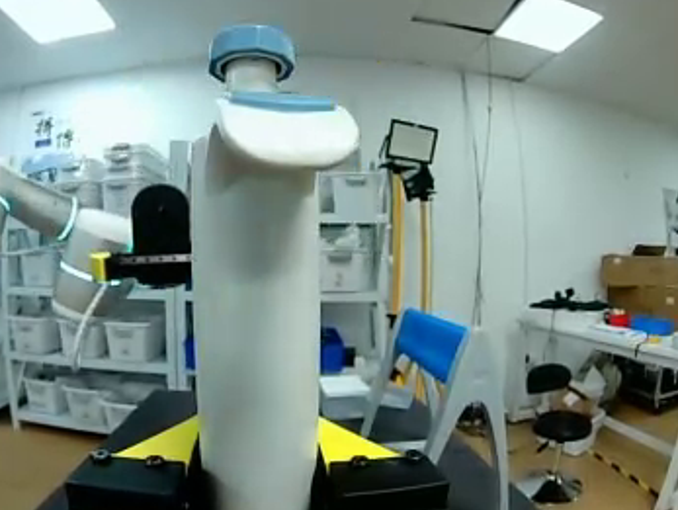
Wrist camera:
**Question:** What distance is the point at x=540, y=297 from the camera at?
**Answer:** That's 117.7 in.

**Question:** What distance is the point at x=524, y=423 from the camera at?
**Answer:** That's 102.4 in.

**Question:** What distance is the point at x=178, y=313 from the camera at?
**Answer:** That's 82.4 in.

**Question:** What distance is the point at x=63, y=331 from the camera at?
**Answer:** That's 78.9 in.

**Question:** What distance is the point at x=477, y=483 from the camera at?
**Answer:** That's 21.7 in.

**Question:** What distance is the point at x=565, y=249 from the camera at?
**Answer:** That's 119.9 in.

